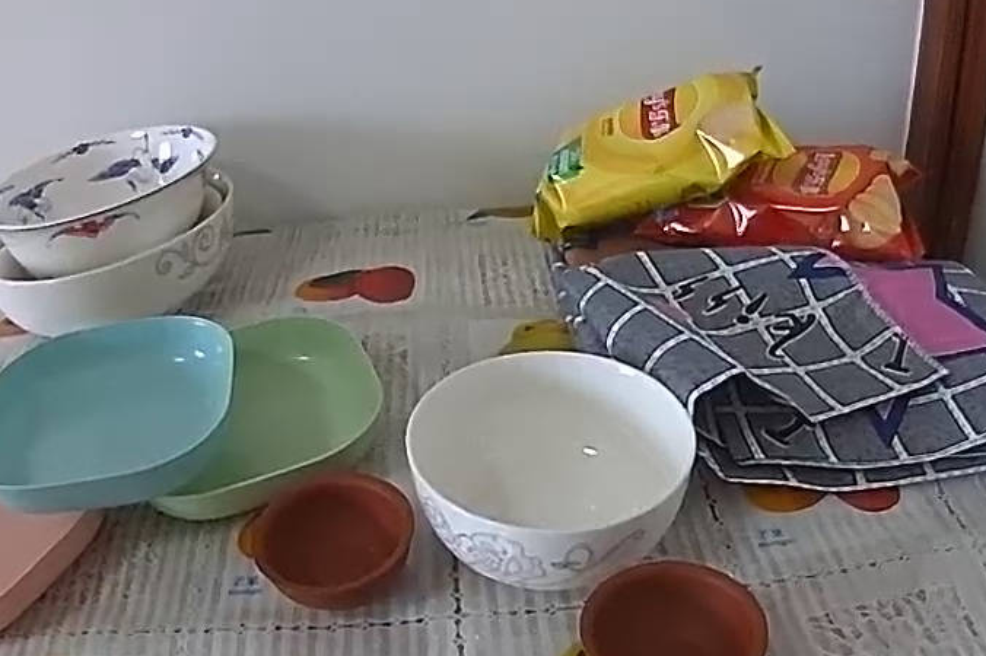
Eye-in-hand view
| the yellow chip bag located at x=652, y=153 overall length | 166 millimetres. |
| depth order the red snack bag located at x=821, y=193 vs the white bowl located at x=547, y=462 - farther | The red snack bag. |
